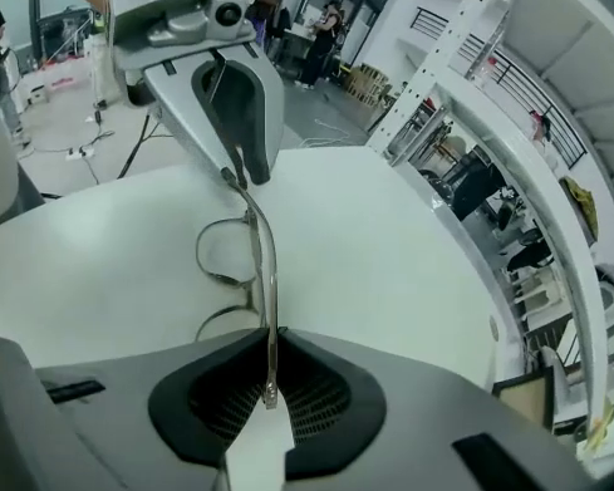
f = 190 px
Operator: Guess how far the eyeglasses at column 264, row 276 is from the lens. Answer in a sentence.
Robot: Looking through the camera, the eyeglasses at column 264, row 276 is about 15.1 cm away.
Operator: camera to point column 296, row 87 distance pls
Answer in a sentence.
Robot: Point column 296, row 87 is at a depth of 232.6 cm.
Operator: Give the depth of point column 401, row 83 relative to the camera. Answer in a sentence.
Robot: The distance from the camera to point column 401, row 83 is 353.7 cm.
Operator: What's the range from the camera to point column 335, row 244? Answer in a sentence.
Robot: Point column 335, row 244 sits 20.9 cm from the camera.
